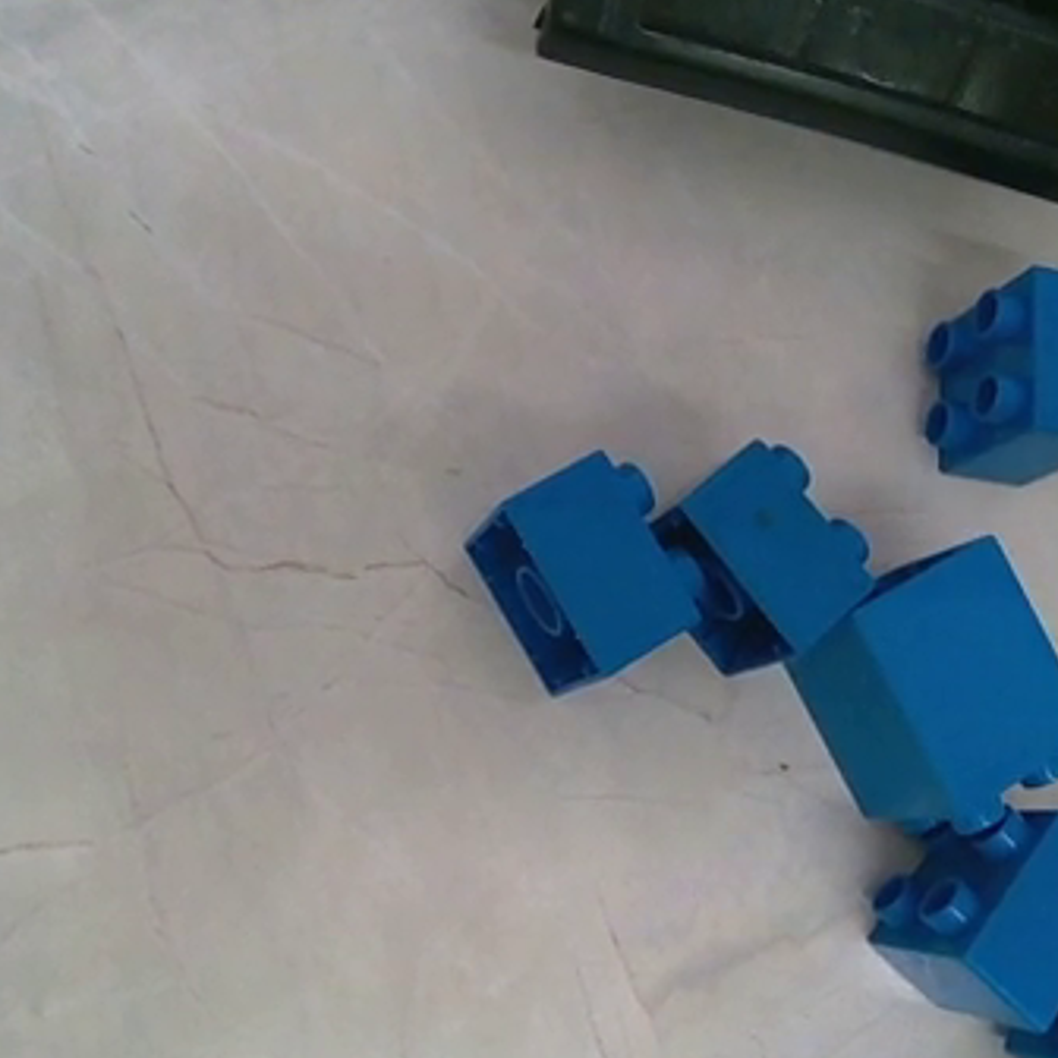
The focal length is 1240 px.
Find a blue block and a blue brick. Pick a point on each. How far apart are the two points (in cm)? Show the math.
Blue block: pixel (1034, 385), depth ≈ 21.9 cm
Blue brick: pixel (936, 694), depth ≈ 20.3 cm
Gap in the image plane ≈ 5.8 cm
Depth gap = 21.9 - 20.3 = 1.6 cm
Total distance = √(gap in the image plane² + depth gap²) = √(5.8² + 1.6²) = 6.0 cm
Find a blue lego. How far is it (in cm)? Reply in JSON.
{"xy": [1006, 914], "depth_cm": 20.0}
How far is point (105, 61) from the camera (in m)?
0.215
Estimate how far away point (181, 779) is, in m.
0.199
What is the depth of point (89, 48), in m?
0.215
